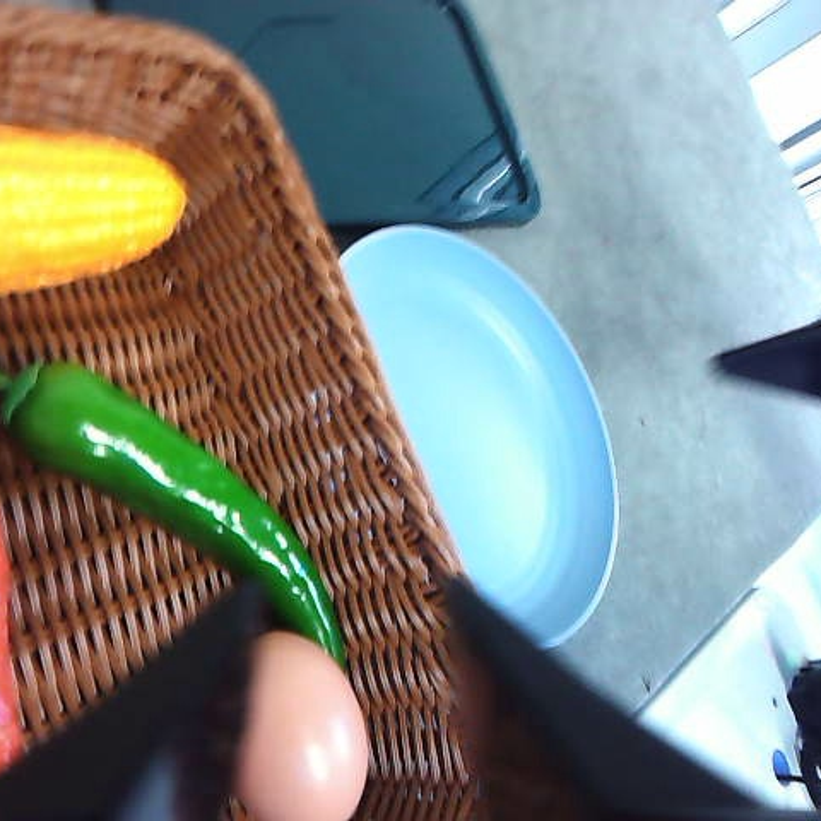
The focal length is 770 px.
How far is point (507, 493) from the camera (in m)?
0.395
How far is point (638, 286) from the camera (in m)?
0.559
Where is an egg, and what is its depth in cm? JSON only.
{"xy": [303, 751], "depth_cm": 22.3}
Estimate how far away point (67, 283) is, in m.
0.269
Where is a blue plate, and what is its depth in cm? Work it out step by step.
Position in the image: (490, 389)
Edges: (423, 228), (586, 616)
Size in the image = √((586 − 423)² + (616 − 228)²) = 421 px
Physical size ≈ 20.5 cm
Distance from the camera = focal length × physical size ÷ size in the image = 770 × 20.5 ÷ 421 = 37.5 cm
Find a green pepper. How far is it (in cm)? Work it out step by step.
Position in the image: (72, 419)
Edges: (172, 531), (220, 460)
Size in the image = √((220 − 172)² + (531 − 460)²) = 86 px
Physical size ≈ 2.6 cm
Distance from the camera = focal length × physical size ÷ size in the image = 770 × 2.6 ÷ 86 = 23.3 cm
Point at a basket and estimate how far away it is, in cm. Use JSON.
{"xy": [231, 329], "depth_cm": 28.6}
